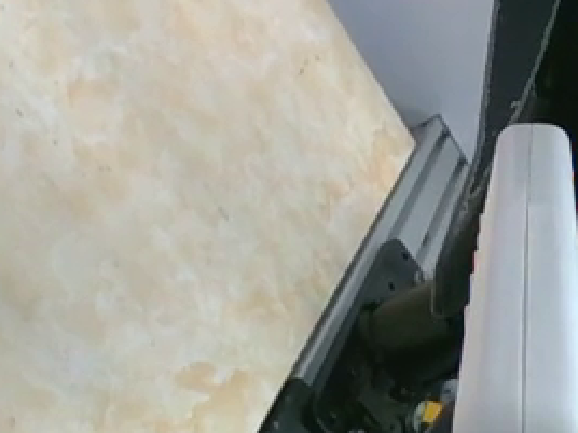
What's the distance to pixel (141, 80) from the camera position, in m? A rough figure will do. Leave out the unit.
0.53
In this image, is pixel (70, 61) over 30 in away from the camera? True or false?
False
